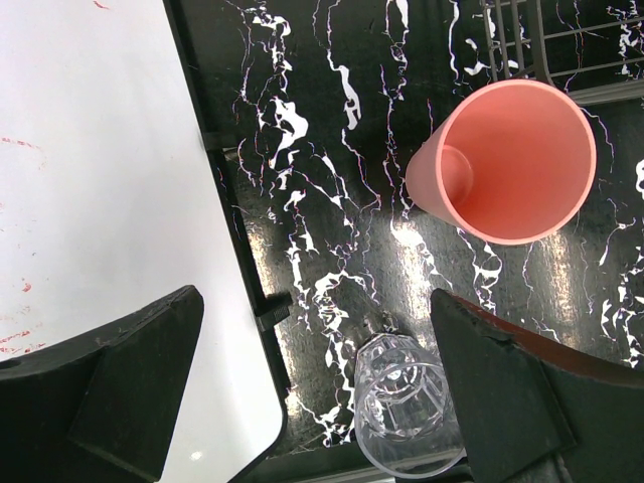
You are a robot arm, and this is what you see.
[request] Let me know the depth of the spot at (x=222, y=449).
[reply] 0.278 m
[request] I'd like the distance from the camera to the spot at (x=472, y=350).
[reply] 0.111 m
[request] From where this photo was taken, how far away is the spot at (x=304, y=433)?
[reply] 0.356 m
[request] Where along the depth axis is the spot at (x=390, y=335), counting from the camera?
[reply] 0.344 m
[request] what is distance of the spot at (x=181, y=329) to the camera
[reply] 0.127 m
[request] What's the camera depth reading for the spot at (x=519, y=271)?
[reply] 0.346 m
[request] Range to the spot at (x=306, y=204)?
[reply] 0.335 m
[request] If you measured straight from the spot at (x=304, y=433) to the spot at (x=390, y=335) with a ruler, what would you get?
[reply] 0.121 m
